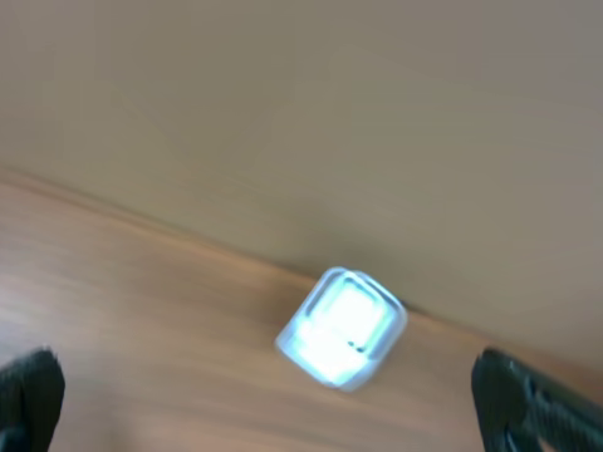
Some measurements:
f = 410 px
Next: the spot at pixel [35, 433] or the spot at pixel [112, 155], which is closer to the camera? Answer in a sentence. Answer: Between the spot at pixel [35, 433] and the spot at pixel [112, 155], the one closer to the camera is the spot at pixel [35, 433].
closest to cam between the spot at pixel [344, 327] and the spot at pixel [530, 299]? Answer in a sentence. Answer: Looking at the spot at pixel [344, 327] and the spot at pixel [530, 299], the camera sits closer to the spot at pixel [344, 327].
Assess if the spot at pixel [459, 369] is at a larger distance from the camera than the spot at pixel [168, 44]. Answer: Yep
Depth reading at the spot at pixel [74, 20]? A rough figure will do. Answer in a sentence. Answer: The spot at pixel [74, 20] is at a depth of 0.35 m.
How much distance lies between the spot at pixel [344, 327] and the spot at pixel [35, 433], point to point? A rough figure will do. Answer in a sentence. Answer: The estimated distance from the spot at pixel [35, 433] to the spot at pixel [344, 327] is 0.46 m.
